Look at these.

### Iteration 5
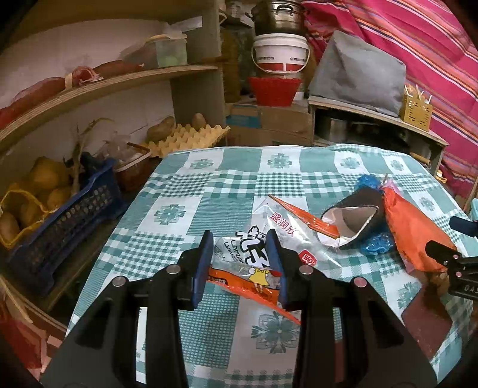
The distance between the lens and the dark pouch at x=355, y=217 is 15.6 cm.
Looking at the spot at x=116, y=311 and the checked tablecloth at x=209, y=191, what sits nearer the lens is the spot at x=116, y=311.

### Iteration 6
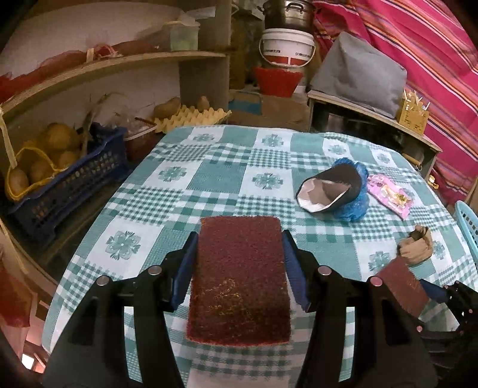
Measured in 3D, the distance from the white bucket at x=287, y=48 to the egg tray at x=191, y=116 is 61.6 cm.
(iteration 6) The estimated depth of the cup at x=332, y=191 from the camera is 19.6 cm.
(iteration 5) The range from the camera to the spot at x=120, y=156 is 40.2 cm.
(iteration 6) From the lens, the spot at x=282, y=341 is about 6.8 cm away.
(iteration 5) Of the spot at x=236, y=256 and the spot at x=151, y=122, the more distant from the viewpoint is the spot at x=151, y=122.
